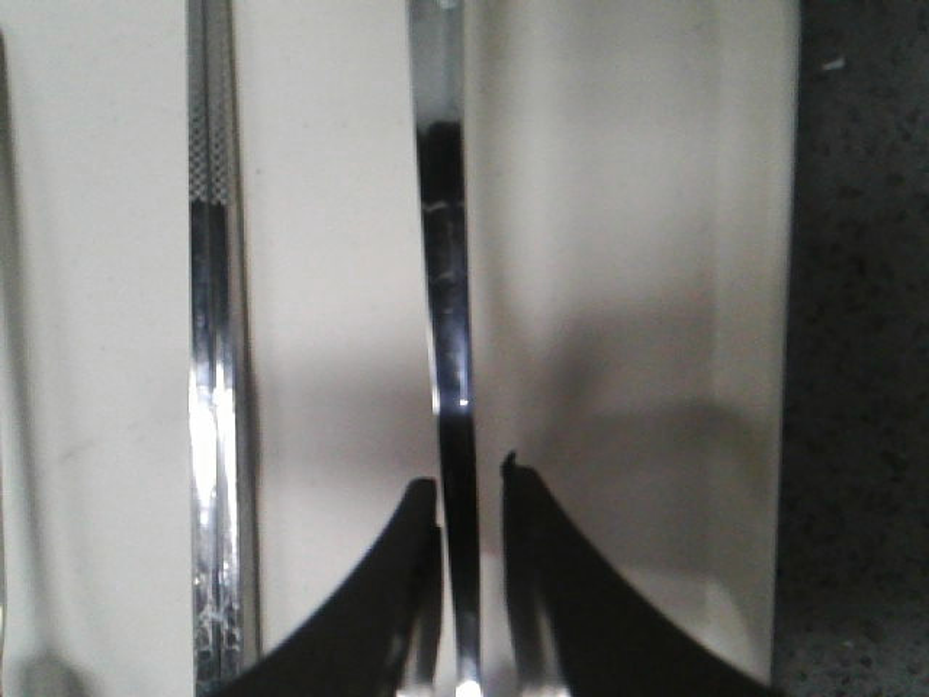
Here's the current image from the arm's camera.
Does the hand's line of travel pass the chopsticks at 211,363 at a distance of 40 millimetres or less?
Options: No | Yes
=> No
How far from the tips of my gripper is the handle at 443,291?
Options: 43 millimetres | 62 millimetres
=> 43 millimetres
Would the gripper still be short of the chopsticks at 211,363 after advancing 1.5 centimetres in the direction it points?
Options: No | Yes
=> Yes
